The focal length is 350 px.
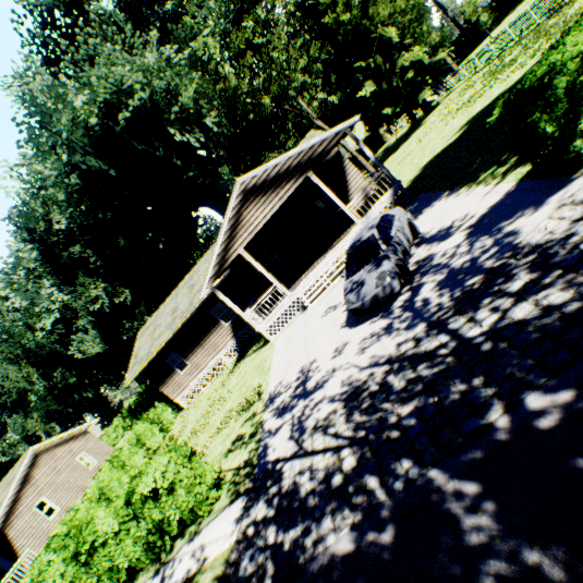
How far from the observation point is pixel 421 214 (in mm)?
14205

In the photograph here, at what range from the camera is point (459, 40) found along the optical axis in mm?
57686

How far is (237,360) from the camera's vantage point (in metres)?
23.3

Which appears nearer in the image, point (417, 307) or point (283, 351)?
point (417, 307)

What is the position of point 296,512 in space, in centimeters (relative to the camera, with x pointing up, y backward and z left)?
(-413, -633, -10)

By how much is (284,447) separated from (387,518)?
14.2 feet

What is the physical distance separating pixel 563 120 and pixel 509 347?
4.80m

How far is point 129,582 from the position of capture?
10123 millimetres

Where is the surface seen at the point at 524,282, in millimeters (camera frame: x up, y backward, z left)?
(131, -6163, -4010)

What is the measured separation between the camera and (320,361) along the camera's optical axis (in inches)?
438

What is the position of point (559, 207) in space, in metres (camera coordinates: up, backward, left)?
(1.63, -7.11, -5.26)

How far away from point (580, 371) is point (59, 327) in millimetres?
63136

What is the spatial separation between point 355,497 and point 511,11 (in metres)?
66.5

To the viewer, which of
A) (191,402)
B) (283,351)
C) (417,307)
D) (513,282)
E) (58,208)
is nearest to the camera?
(513,282)

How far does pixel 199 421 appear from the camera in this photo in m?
18.7

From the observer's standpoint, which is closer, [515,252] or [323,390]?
[515,252]

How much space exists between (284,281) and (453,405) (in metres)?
18.2

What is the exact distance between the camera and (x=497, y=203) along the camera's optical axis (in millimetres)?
9465

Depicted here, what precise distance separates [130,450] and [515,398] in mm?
21602

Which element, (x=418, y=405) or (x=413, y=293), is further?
(x=413, y=293)

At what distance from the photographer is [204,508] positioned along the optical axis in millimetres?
9064

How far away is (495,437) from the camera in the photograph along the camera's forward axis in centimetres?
443

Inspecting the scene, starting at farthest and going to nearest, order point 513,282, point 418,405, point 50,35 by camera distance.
point 50,35 > point 513,282 > point 418,405
